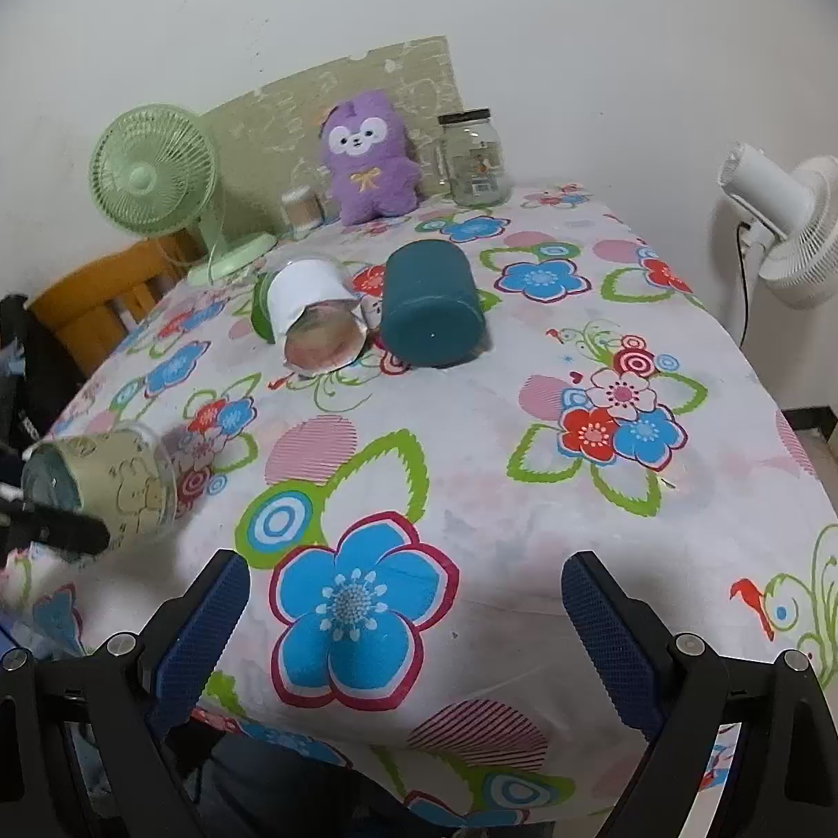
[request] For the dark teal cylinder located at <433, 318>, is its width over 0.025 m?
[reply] Yes
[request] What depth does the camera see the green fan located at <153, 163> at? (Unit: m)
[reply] Somewhere near 0.423 m.
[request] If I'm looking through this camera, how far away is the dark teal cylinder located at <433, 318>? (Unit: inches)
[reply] The camera is 9.5 in from the dark teal cylinder located at <433, 318>.
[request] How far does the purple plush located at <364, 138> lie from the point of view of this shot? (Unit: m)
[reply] That's 0.506 m.
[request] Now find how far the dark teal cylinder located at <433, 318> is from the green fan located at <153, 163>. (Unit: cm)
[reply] roughly 51.9 cm
